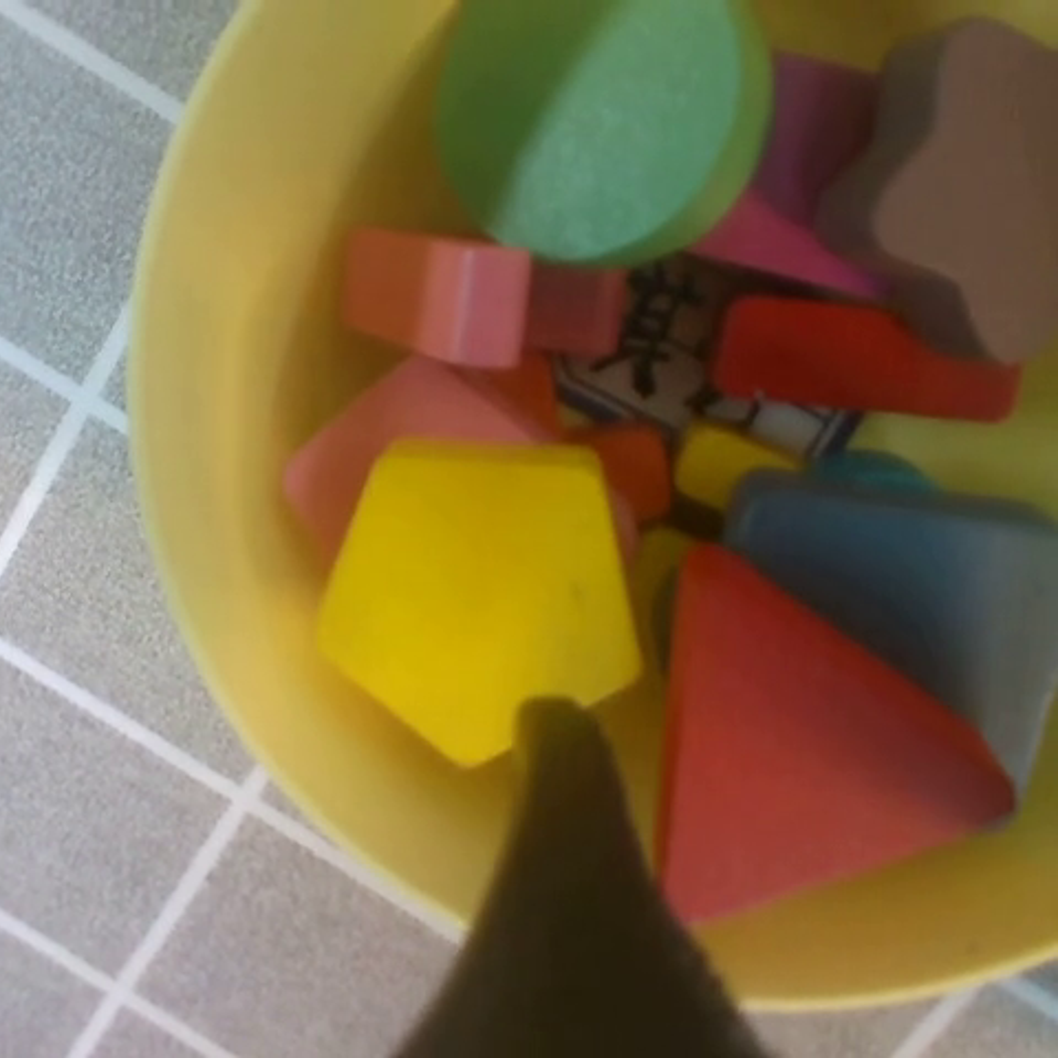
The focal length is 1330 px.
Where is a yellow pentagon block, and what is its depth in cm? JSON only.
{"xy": [483, 602], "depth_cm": 13.8}
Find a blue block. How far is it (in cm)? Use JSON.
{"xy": [926, 583], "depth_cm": 13.2}
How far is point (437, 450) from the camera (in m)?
0.139
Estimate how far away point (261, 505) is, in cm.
15.0
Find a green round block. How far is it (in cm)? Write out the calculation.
Location: (600, 122)
Edge pixels: (435, 134), (765, 134)
Size in the image = 765 - 435 = 330 px
Actual size ≈ 3.4 cm
Distance from the camera = focal length · actual size / size in the image = 1330 · 3.4 / 330 = 13.7 cm
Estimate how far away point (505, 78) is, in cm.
13.9
